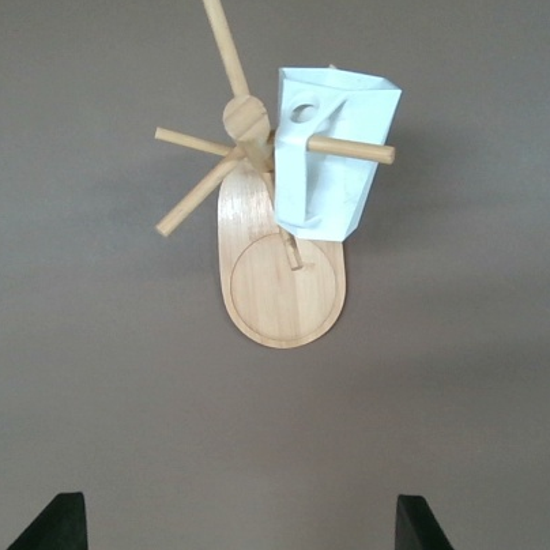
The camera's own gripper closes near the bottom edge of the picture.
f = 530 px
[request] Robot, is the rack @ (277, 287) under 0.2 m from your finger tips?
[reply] no
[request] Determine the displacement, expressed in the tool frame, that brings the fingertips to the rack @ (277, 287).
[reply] right 0.013 m, up 0.068 m, forward 0.435 m
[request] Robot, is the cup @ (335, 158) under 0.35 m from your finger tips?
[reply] yes
